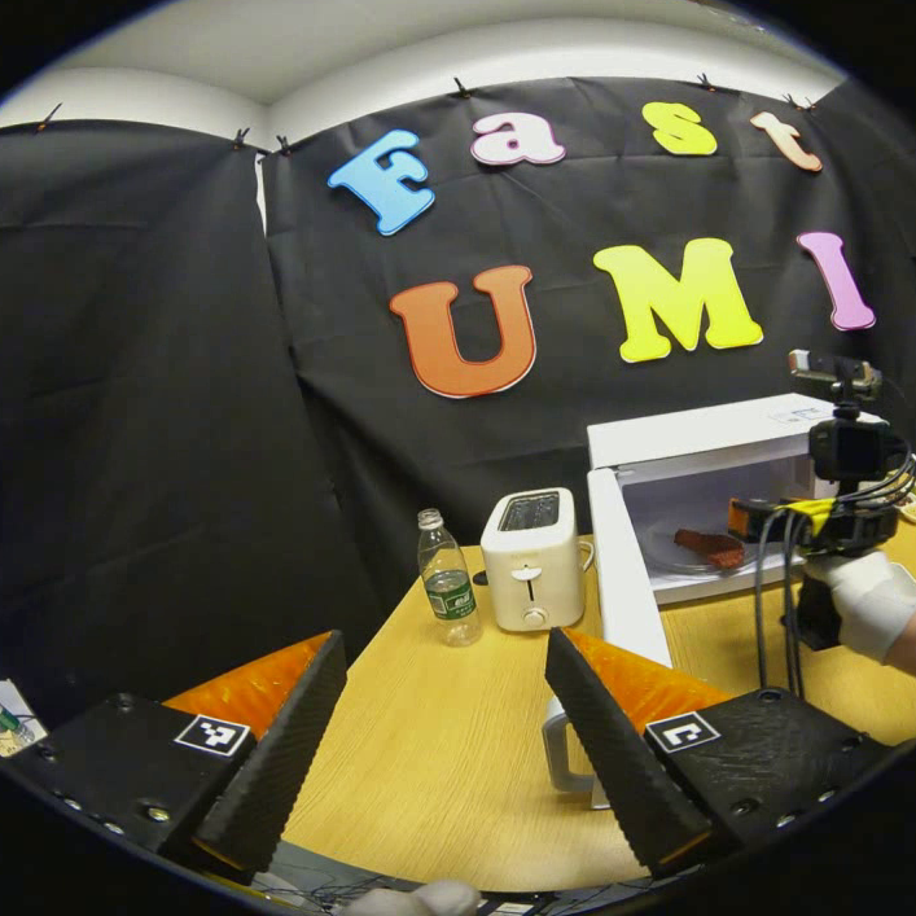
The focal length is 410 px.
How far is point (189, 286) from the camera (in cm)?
62.3
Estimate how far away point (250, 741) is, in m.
0.063
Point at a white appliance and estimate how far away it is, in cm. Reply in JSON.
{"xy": [686, 460], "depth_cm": 39.6}
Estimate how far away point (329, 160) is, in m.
0.782
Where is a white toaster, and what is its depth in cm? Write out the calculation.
Location: (530, 542)
Edge pixels: (485, 565), (578, 555)
Span in pixels = √((578 - 485)² + (565 - 555)²) = 94 px
Physical span ≈ 11.3 cm
Distance = focal length × physical span / span in pixels = 410 × 11.3 / 94 = 49.3 cm
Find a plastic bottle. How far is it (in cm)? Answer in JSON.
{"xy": [443, 574], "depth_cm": 47.1}
